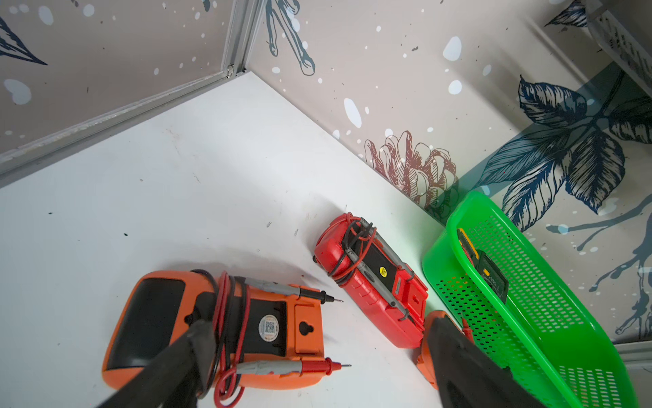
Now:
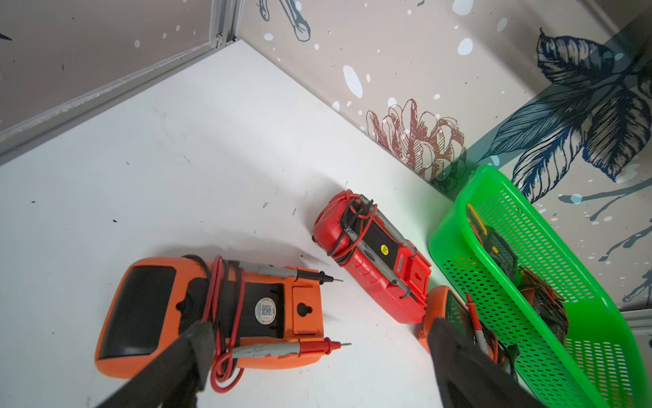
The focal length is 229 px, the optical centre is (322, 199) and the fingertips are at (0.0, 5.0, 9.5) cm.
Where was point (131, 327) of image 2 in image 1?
[139, 338]
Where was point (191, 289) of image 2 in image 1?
[199, 303]
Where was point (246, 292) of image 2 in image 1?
[251, 309]
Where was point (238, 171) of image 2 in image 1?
[244, 191]
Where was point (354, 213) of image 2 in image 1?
[355, 235]
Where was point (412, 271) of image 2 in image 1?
[410, 294]
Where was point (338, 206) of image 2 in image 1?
[339, 228]
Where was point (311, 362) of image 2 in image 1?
[311, 383]
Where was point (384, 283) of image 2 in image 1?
[383, 304]
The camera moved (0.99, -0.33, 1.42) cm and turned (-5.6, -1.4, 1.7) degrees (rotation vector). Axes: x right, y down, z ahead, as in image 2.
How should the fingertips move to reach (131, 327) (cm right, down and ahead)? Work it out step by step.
In image 1: (139, 338)
Lens distortion: small
Without the rotation = (139, 338) rotated by (5.6, 1.4, -1.7) degrees = (161, 312)
Parallax in x = 161 − 131 = 30 px
Pixels from centre = 161 − 322 = -161 px
Depth = (focal length × move right − pixels from centre × move ahead) / parallax = (229 × 0.99 − (-161) × 1.42) / 30 = (226.71 − (-228.62)) / 30 = 455.33 / 30 = 15.2 cm
Right of the camera ≈ -12.7 cm
Down from the camera ≈ 8.0 cm
Offset = (right, down, depth) − fingertips = (-12.7, 8.0, 15.2) − (0.0, 5.0, 9.5) = (-12.7, 3.0, 5.7) cm
Between the fingers? no
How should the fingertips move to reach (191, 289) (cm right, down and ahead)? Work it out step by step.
In image 1: (199, 303)
Lens distortion: small
Without the rotation = (199, 303) rotated by (5.6, 1.4, -1.7) degrees = (213, 279)
Parallax in x = 213 − 191 = 22 px
Pixels from centre = 213 − 322 = -109 px
Depth = (focal length × move right − pixels from centre × move ahead) / parallax = (229 × 0.99 − (-109) × 1.42) / 22 = (226.71 − (-154.78)) / 22 = 381.49 / 22 = 17.3 cm
Right of the camera ≈ -9.8 cm
Down from the camera ≈ 6.4 cm
Offset = (right, down, depth) − fingertips = (-9.8, 6.4, 17.3) − (0.0, 5.0, 9.5) = (-9.8, 1.4, 7.8) cm
Between the fingers? no
